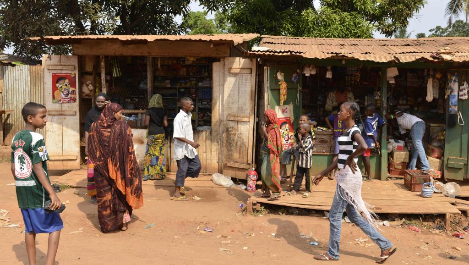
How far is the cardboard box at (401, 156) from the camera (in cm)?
782.0
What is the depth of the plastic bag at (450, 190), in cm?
680.1
